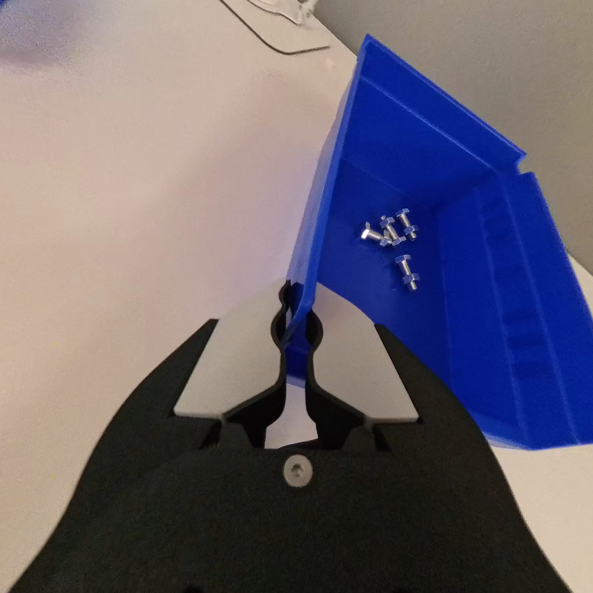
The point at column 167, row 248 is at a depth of 18 centimetres.
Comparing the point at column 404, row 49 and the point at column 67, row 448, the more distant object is the point at column 404, row 49.
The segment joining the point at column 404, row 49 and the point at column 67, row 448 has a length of 65 centimetres.
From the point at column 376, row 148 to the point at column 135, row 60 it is 25 centimetres.
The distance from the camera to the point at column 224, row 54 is 30 centimetres.
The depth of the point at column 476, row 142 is 26 centimetres.
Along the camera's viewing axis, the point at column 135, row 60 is 24 centimetres out.
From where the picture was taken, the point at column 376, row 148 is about 28 centimetres away.
